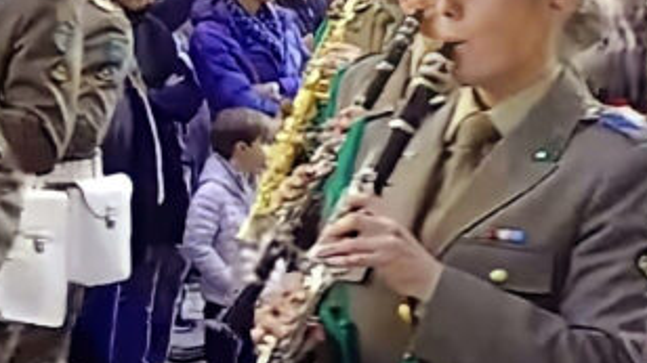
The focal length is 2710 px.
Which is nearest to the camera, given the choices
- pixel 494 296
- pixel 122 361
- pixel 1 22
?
pixel 494 296

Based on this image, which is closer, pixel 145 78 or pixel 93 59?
pixel 93 59

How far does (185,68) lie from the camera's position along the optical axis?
1044 cm

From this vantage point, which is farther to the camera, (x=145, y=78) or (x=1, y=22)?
(x=145, y=78)

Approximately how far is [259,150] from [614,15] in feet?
19.1

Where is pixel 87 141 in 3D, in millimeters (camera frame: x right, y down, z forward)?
(-702, -119, 8036)

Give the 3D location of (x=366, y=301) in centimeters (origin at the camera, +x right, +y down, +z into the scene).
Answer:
(7, 19, 431)

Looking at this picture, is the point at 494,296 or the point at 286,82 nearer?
the point at 494,296

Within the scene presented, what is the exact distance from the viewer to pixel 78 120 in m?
8.00

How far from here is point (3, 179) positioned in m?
4.98

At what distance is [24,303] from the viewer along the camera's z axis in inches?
288

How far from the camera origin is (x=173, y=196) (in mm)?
9907

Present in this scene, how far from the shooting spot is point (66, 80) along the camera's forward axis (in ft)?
24.3

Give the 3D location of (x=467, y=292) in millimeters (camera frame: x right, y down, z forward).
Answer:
(217, 168, 4083)

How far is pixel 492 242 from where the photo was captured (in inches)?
165

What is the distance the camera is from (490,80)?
13.9 feet

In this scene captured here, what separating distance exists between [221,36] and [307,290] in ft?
21.6

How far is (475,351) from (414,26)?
1.17 m

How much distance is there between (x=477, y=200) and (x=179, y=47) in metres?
6.48

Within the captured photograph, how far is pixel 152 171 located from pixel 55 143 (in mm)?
2016

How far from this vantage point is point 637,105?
10082 mm

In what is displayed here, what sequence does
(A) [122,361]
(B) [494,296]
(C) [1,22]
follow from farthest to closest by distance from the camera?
(A) [122,361] → (C) [1,22] → (B) [494,296]

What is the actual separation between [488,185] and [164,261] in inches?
232
